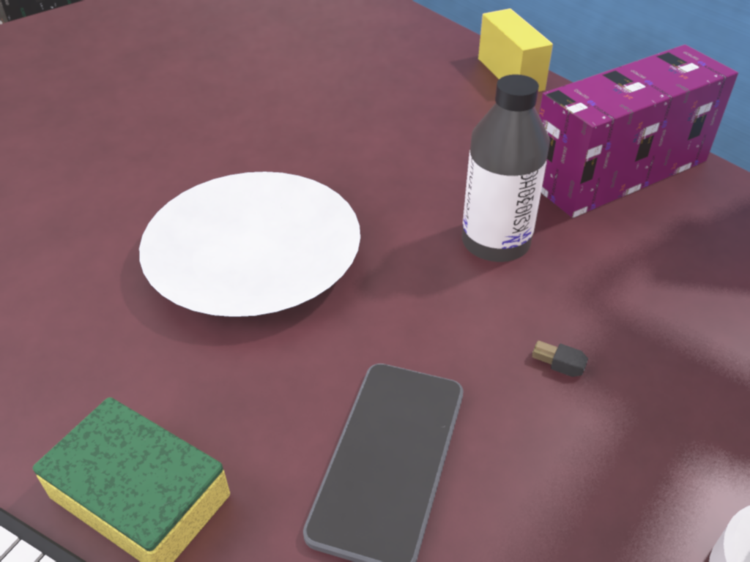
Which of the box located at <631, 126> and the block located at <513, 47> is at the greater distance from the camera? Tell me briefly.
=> The block, it's more distant.
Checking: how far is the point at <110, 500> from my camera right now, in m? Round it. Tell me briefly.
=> Looks like 0.43 m.
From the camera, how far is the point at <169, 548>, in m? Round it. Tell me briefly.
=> That's 0.43 m.
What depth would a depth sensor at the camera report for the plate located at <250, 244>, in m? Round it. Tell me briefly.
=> I'd estimate 0.63 m.
